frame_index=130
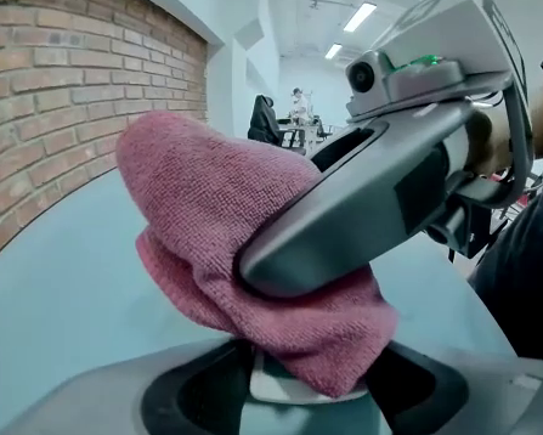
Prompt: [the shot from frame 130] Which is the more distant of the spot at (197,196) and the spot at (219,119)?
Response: spot at (219,119)

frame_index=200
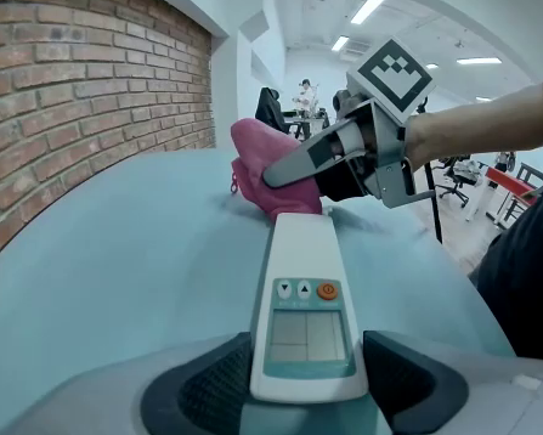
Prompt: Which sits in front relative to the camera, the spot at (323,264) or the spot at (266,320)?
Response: spot at (266,320)

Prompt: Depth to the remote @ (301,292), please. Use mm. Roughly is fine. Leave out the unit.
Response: 108

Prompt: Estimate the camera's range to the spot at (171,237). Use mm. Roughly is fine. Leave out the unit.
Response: 193

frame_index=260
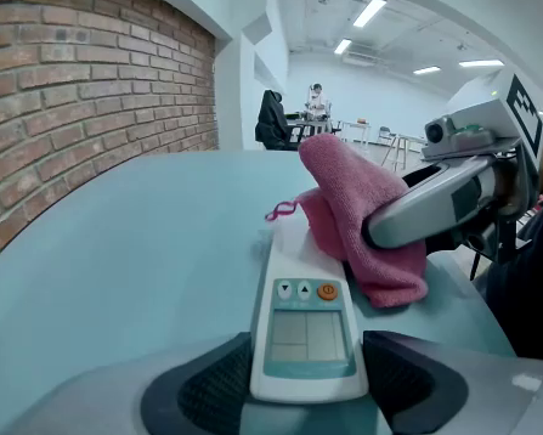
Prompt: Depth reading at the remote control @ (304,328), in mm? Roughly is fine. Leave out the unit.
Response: 87

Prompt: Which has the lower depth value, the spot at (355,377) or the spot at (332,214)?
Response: spot at (355,377)

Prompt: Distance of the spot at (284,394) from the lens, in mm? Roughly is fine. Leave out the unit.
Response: 69

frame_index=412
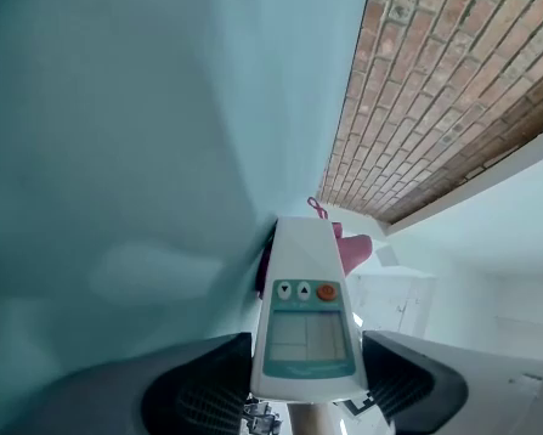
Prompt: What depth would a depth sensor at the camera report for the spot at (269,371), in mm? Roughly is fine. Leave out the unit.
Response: 65

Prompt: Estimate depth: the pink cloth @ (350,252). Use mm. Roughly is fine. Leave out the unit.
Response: 184

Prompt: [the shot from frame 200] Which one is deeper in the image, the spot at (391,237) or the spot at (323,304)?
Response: spot at (391,237)

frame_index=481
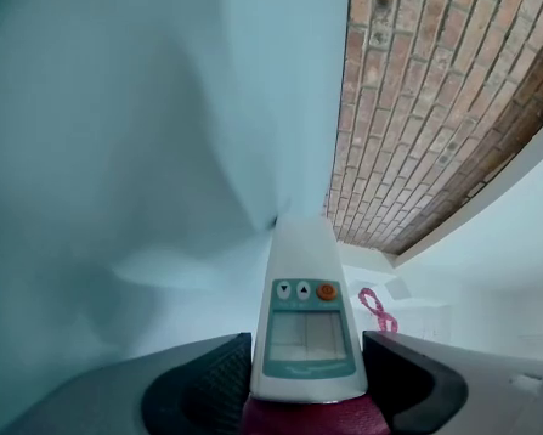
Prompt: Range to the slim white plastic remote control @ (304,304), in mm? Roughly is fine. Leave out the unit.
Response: 92

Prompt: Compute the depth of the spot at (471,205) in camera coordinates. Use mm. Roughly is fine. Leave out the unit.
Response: 517

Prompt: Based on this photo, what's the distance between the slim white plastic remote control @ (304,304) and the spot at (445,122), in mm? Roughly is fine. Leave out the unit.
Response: 728

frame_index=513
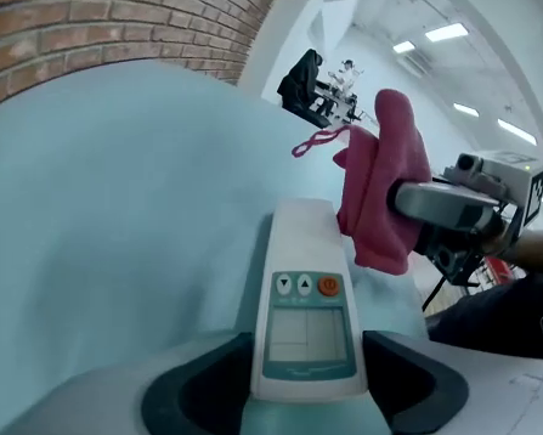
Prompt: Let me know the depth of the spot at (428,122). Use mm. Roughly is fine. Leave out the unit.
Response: 3127

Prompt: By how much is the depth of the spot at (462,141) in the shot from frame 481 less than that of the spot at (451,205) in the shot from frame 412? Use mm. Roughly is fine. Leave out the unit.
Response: 222

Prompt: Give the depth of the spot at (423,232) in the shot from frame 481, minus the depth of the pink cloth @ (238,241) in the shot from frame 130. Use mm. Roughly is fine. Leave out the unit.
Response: 863

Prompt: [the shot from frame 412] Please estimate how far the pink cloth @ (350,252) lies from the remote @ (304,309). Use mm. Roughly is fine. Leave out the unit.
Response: 116

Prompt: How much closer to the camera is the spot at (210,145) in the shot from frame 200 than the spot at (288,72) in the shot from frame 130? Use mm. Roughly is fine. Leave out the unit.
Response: 2289

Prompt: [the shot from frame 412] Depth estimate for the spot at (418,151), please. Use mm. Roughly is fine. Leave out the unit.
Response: 636

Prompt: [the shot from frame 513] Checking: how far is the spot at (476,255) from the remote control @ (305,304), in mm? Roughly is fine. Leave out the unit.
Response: 178

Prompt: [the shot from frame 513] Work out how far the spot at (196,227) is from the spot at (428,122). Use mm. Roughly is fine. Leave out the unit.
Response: 5180

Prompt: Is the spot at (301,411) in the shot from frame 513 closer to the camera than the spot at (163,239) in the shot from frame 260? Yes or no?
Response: yes

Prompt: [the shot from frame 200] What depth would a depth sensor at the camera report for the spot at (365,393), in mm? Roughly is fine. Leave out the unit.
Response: 65

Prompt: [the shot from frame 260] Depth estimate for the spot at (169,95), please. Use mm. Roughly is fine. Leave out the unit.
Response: 794

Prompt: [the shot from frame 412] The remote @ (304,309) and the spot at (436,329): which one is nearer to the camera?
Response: remote @ (304,309)

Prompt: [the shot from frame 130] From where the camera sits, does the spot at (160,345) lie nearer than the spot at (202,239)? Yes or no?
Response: no

